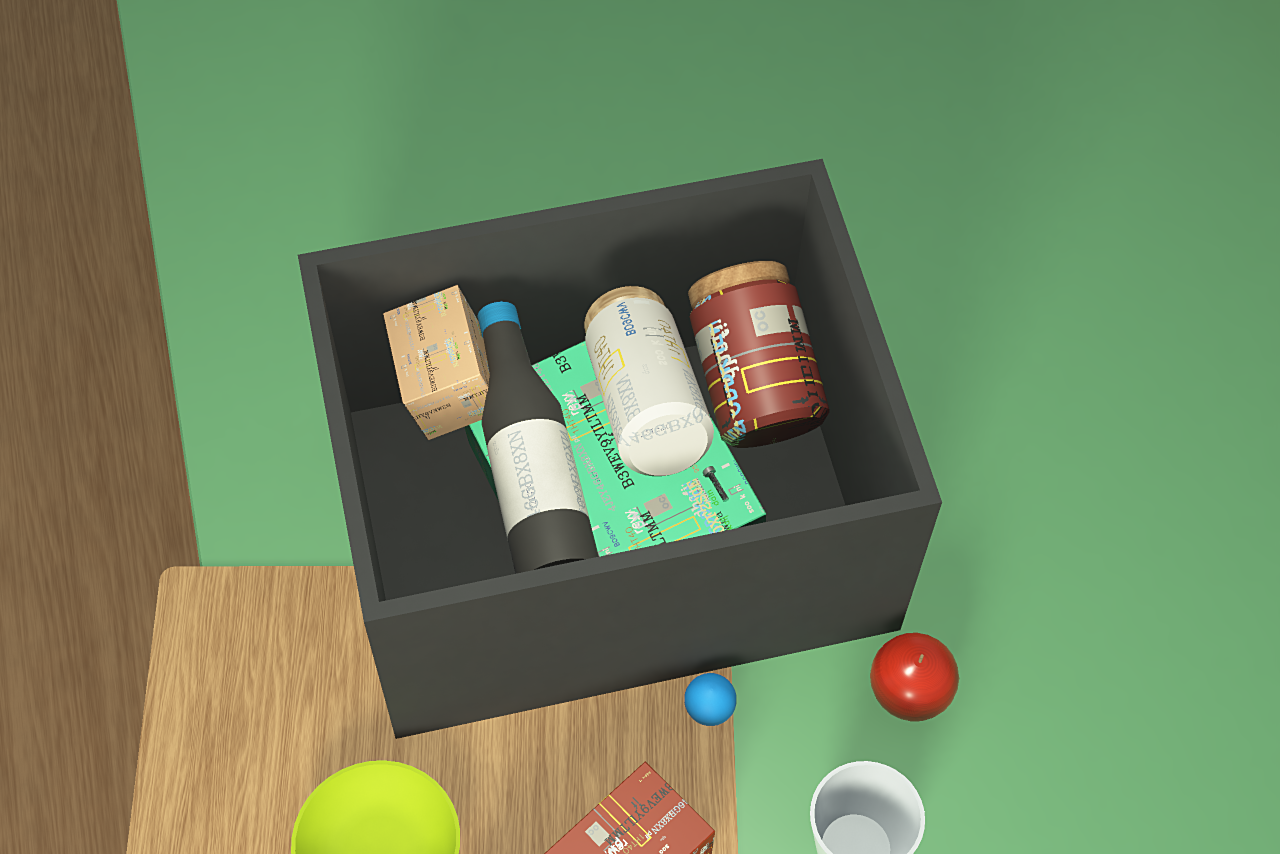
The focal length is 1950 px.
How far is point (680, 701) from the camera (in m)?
1.50
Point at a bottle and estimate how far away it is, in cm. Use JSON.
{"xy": [530, 453], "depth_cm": 138.5}
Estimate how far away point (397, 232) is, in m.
1.71
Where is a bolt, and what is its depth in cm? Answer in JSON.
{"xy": [715, 482], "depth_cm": 143.6}
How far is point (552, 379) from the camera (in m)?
1.48
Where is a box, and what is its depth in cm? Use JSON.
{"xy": [439, 361], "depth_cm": 143.8}
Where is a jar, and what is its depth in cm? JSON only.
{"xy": [756, 355], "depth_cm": 142.2}
